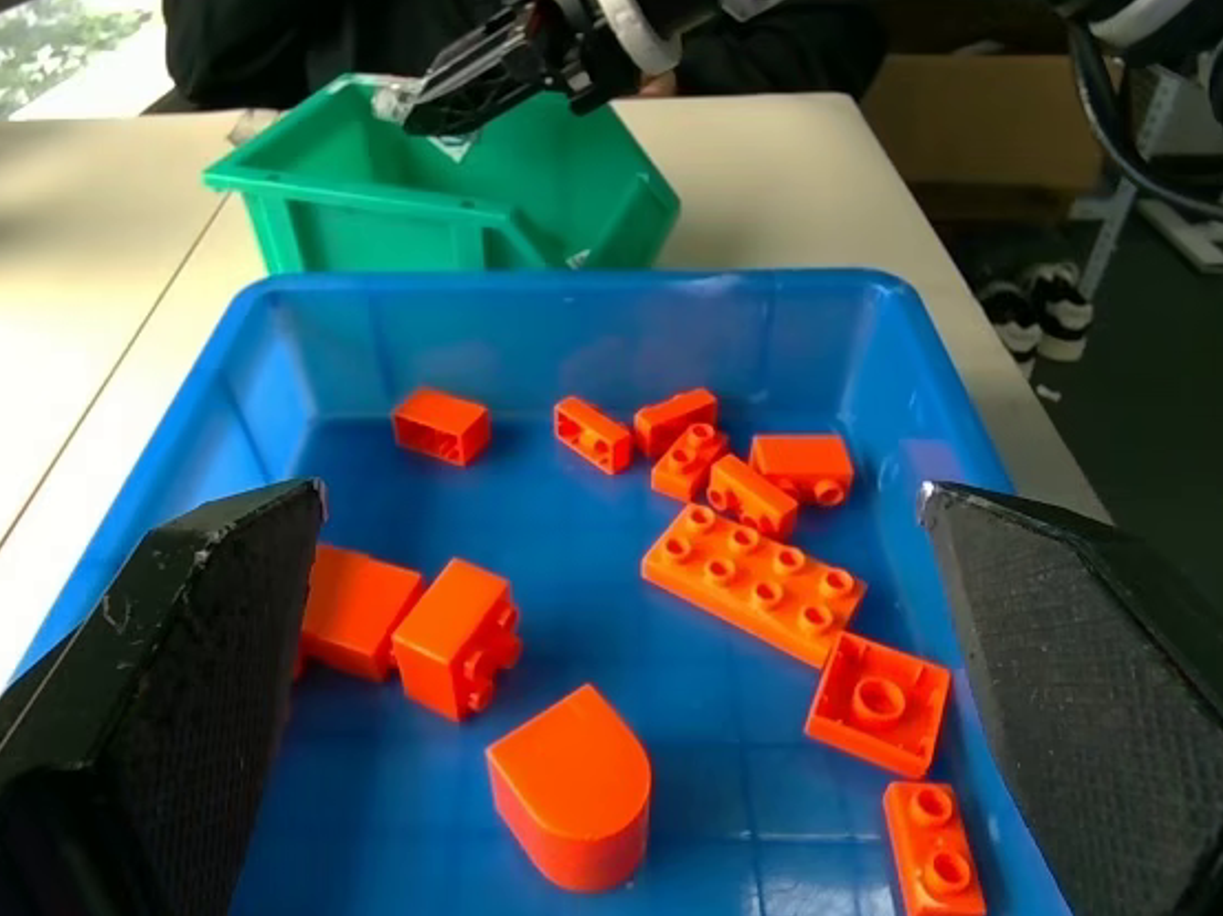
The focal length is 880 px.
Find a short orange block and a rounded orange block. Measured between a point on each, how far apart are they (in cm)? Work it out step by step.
Short orange block: at (930, 846), depth ~ 19.7 cm
Rounded orange block: at (572, 775), depth ~ 19.4 cm
Difference across the image ~ 8.4 cm
Depth difference = 19.7 - 19.4 = 0.3 cm
Distance = sqrt(difference across the image**2 + depth difference**2) = sqrt(8.4**2 + 0.3**2) = 8.4 cm
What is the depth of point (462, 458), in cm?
31.0
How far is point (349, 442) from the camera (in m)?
0.33
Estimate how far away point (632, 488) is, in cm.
30.0
